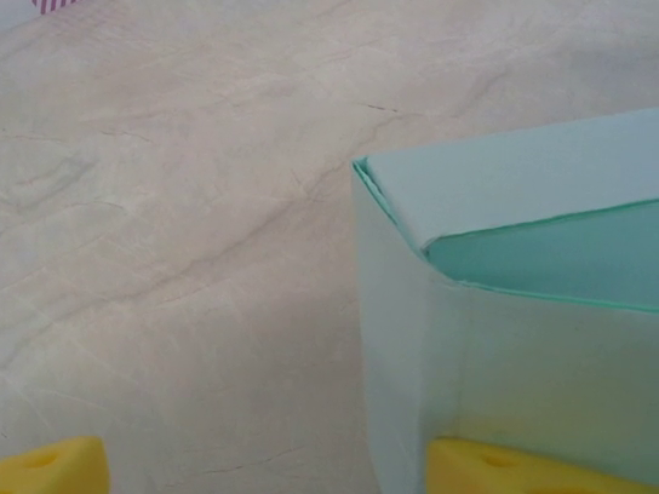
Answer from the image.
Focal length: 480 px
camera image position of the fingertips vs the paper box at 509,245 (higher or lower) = lower
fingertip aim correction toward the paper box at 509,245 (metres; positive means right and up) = 0.039, 0.044
